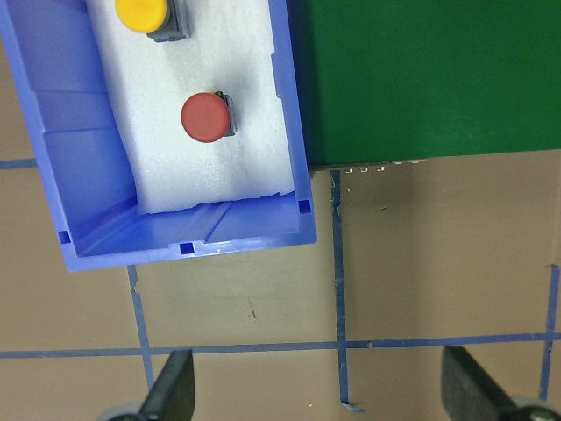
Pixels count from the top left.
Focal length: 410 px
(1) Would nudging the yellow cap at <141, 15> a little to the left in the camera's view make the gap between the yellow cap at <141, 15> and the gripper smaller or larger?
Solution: larger
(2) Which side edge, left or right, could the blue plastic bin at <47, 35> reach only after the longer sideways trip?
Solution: right
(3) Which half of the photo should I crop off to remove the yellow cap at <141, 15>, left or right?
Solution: left
